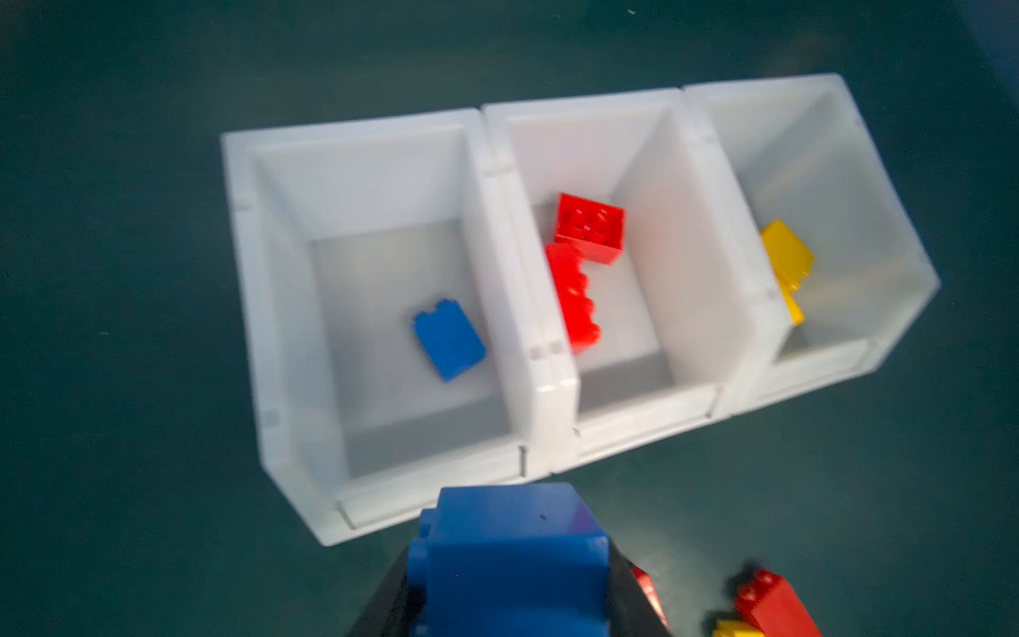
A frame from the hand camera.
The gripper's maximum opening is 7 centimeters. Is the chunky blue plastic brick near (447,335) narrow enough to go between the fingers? yes
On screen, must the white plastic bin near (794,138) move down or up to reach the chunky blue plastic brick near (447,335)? down
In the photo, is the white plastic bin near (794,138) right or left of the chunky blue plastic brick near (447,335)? right
